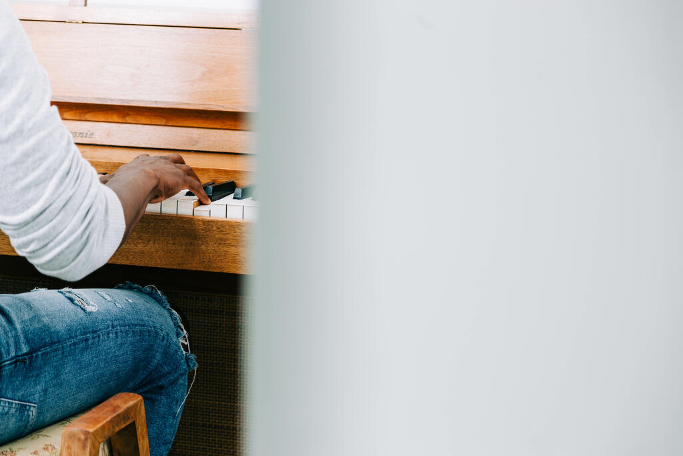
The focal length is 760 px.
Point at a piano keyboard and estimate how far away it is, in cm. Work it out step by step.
Location: (206, 210)
Edge pixels: (147, 205), (257, 209)
Size in pixels = √((257 - 147)² + (209 - 205)²) = 110 px
True size ≈ 16.2 cm
Depth = focal length · true size / size in pixels = 760 · 16.2 / 110 = 111.9 cm
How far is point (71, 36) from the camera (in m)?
1.46
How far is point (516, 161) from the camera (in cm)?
44.4
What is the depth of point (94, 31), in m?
1.45
